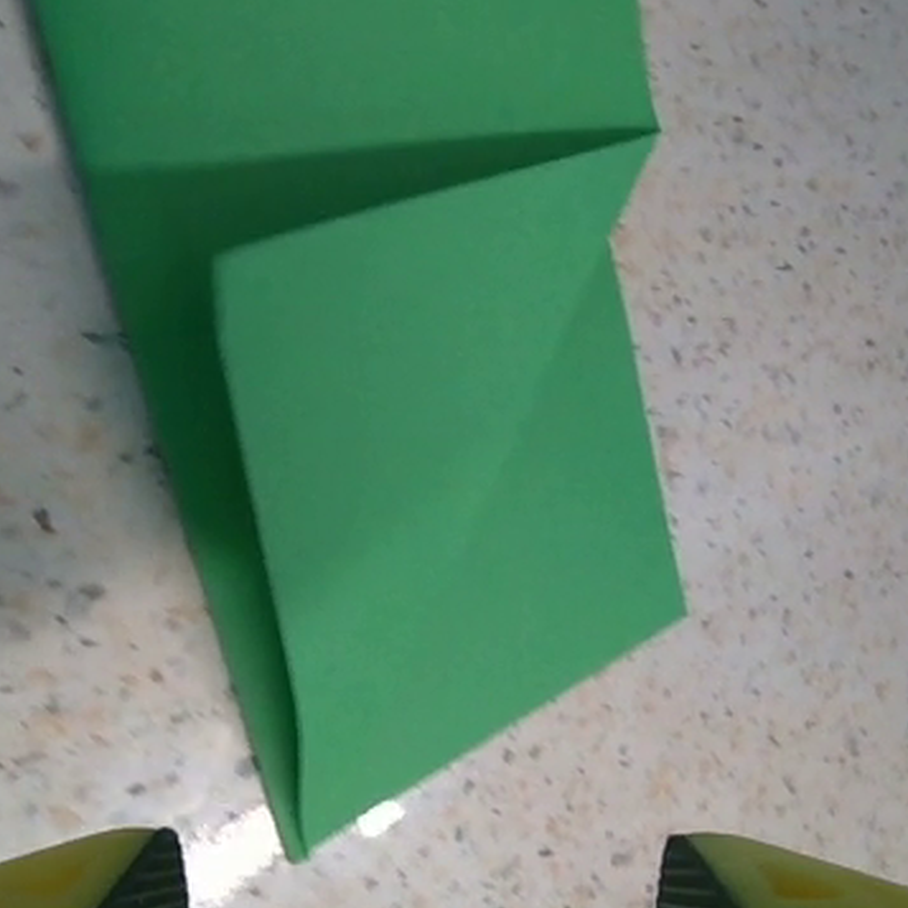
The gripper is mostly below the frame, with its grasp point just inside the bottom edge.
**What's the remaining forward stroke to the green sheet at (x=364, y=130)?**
93 millimeters

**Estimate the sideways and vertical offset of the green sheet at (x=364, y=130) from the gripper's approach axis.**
left 9 millimeters, up 57 millimeters

